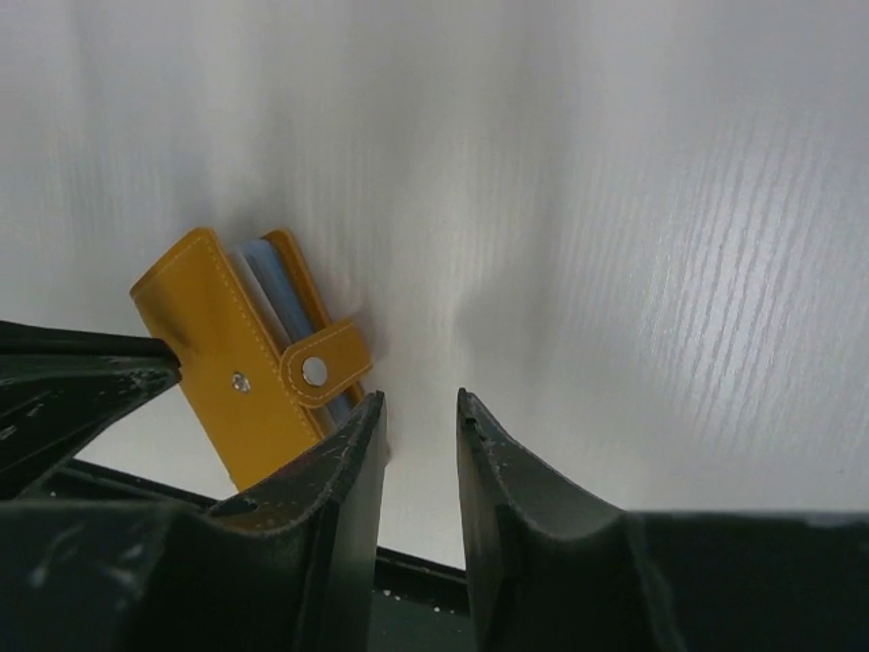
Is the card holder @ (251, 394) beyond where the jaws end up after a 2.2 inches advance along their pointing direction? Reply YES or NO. NO
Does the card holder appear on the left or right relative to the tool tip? left
